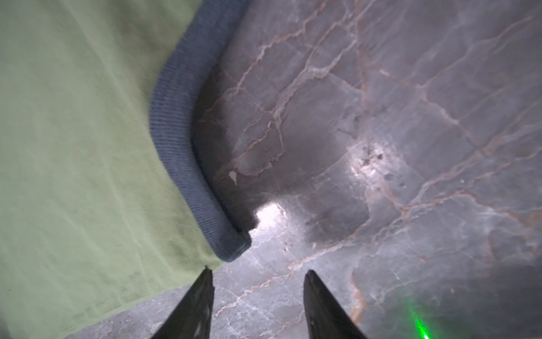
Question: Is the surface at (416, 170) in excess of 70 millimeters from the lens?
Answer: yes

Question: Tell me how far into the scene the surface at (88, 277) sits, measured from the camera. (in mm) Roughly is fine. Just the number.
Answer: 172

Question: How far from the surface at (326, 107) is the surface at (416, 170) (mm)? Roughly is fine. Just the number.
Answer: 50

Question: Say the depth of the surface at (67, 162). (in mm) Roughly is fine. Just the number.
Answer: 125

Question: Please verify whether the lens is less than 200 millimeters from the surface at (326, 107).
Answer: yes

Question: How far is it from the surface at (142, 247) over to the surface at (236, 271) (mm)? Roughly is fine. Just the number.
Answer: 72

